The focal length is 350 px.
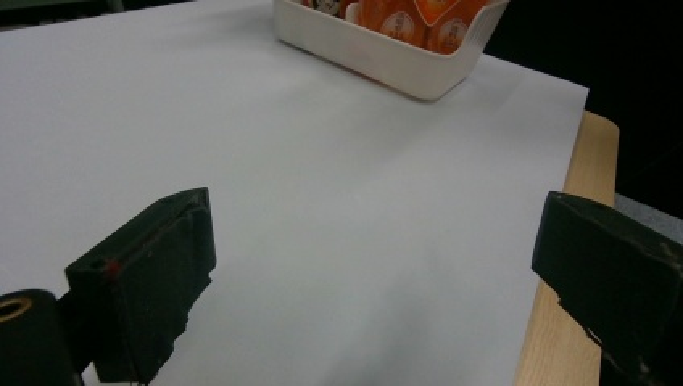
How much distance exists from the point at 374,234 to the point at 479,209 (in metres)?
0.083

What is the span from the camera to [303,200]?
0.226m

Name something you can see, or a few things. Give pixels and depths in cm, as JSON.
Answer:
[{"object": "white tub", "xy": [377, 57], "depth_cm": 34.5}]

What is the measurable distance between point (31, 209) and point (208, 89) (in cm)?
16.7

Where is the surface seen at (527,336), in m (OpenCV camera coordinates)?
(0.097, 0.075, 0.181)

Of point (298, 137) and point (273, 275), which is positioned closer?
point (273, 275)

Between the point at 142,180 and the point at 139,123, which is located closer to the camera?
the point at 142,180

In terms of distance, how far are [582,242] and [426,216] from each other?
159 millimetres

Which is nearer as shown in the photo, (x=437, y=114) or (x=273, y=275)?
(x=273, y=275)

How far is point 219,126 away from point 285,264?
0.140m

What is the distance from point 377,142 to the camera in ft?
0.946

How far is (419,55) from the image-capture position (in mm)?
319

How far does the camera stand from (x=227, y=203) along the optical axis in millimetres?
215

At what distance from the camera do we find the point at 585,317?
7.4cm

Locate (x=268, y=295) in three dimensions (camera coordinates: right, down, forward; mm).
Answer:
(-37, 51, 173)

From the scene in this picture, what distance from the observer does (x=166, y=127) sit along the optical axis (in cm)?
26.1

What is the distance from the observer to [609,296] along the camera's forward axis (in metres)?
0.068

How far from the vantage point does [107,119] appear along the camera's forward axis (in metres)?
0.257
